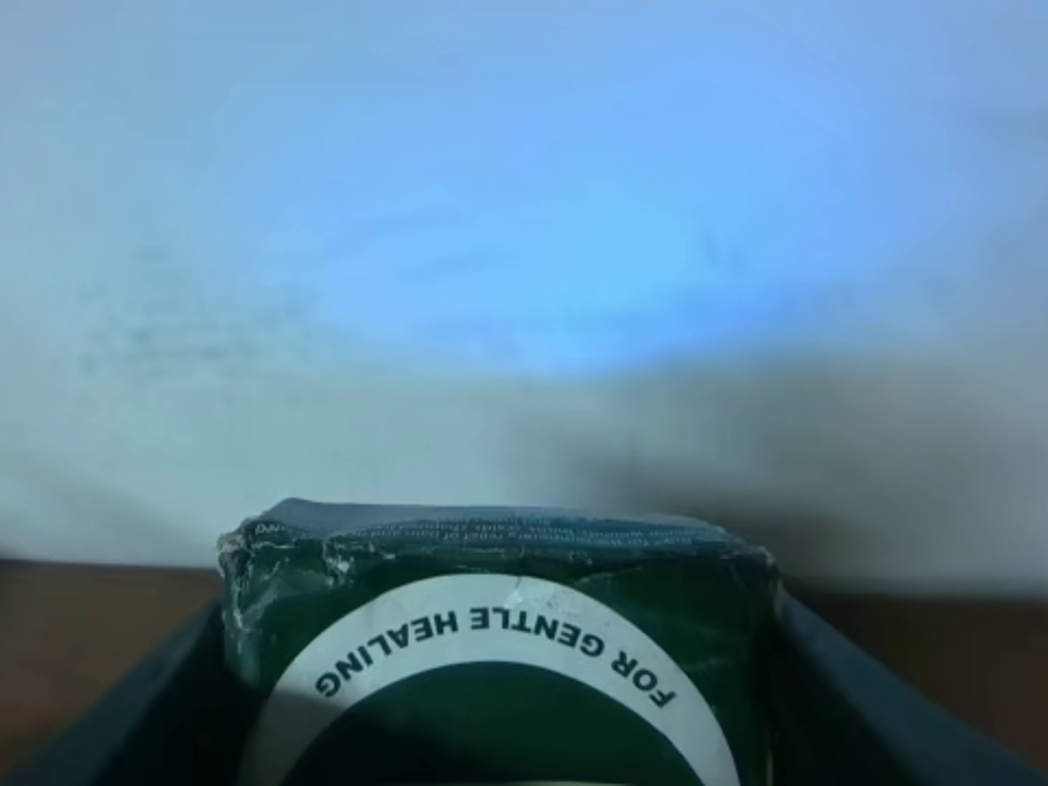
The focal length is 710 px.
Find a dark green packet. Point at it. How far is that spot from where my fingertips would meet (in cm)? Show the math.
Where the fingertips would meet: pixel (461, 650), depth ≈ 9.5 cm
Dark green packet: pixel (477, 645), depth ≈ 7.4 cm
Ahead = object depth - fingertip depth = 7.4 - 9.5 = -2.1 cm
Right of the fingertips ≈ 0.2 cm
Down from the fingertips ≈ -0.8 cm
Total distance = √(ahead² + right² + down²) = √((-2.1)² + 0.2² + (-0.8)²) = 2.3 cm
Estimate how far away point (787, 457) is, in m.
0.22
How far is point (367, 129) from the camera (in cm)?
17.6
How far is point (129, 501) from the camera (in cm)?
33.6
